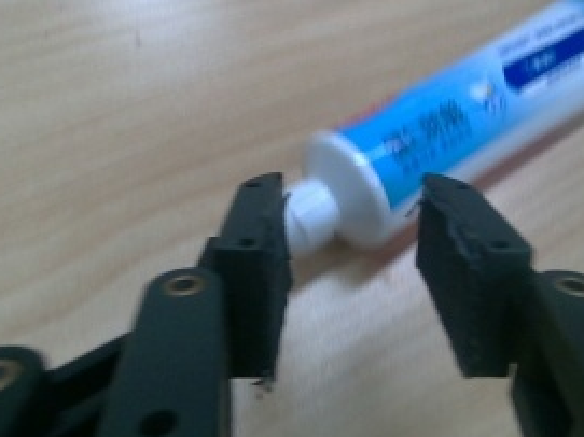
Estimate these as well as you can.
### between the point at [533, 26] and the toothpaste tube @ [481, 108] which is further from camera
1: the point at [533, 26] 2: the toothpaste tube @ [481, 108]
1: the point at [533, 26]

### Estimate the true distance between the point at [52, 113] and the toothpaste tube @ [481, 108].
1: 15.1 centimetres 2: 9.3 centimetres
1: 15.1 centimetres

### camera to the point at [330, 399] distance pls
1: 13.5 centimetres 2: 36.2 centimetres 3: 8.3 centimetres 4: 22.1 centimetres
1: 13.5 centimetres

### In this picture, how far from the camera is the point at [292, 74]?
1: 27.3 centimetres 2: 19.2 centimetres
2: 19.2 centimetres

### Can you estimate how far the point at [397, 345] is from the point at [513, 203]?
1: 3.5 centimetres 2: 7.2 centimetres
2: 7.2 centimetres

